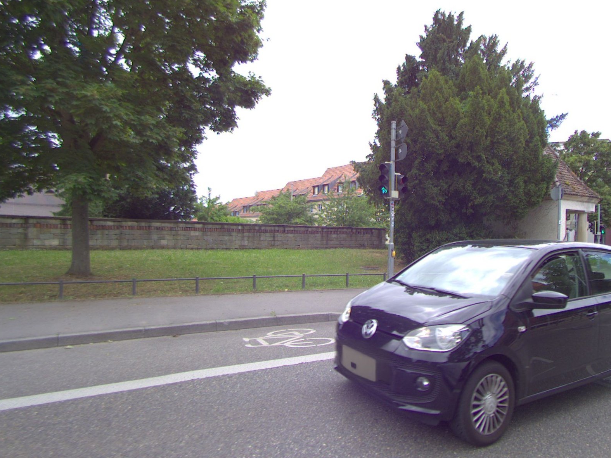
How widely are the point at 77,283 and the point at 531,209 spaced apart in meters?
14.9

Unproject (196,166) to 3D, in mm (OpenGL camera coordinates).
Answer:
(-5241, 2882, -18914)

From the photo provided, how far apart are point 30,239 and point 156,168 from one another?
8961mm

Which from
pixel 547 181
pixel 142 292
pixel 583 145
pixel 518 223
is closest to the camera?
pixel 142 292

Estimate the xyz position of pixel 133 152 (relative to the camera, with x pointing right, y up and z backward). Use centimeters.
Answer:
(-355, 152, -823)

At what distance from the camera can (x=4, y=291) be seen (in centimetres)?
761

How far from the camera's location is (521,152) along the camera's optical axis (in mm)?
12214

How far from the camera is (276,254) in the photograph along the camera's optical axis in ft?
50.8

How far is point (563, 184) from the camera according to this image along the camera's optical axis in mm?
13670

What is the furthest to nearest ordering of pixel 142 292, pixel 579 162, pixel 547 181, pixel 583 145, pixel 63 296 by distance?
pixel 583 145 > pixel 579 162 > pixel 547 181 > pixel 142 292 > pixel 63 296

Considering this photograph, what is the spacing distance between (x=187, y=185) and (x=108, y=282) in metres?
9.72

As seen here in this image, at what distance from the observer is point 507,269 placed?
4.85 metres

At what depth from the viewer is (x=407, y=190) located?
45.2 ft

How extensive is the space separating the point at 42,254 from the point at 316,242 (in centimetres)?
1257

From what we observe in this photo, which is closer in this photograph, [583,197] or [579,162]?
[583,197]

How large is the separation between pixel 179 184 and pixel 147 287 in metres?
10.7

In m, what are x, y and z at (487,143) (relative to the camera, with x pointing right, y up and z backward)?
(5.88, 2.66, -11.95)

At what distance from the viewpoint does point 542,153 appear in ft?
43.5

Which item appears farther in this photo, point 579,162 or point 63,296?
point 579,162

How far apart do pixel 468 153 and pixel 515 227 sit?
5.23m

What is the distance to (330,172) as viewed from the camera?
6619 cm

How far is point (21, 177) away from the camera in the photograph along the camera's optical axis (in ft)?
31.5

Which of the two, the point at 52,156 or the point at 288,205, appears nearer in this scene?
the point at 52,156
